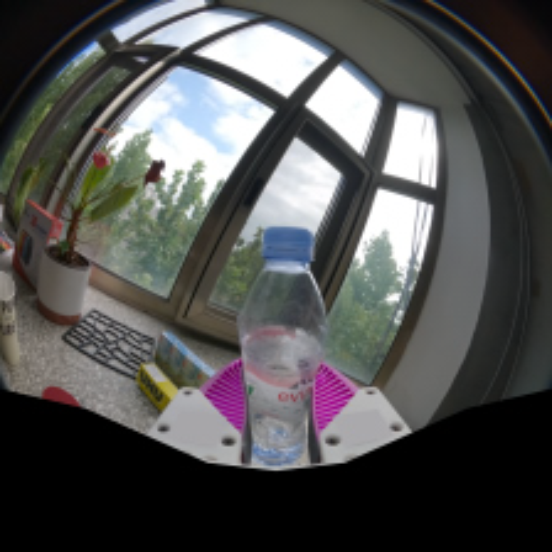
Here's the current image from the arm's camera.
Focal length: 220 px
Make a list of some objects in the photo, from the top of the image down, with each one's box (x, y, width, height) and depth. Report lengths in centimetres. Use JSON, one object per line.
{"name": "black grid trivet", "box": [62, 310, 93, 70], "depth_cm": 38.8}
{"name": "blue cardboard box", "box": [155, 333, 59, 56], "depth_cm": 43.0}
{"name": "yellow glue box", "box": [136, 362, 41, 50], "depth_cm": 32.5}

